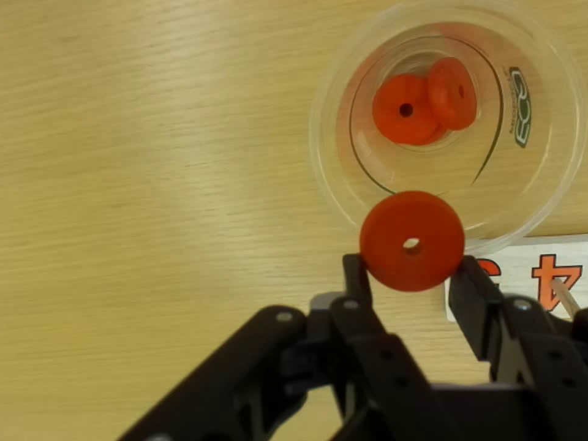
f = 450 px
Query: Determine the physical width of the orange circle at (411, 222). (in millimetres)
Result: Roughly 37 millimetres.
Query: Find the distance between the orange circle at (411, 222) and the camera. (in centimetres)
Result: Its depth is about 15.5 centimetres.
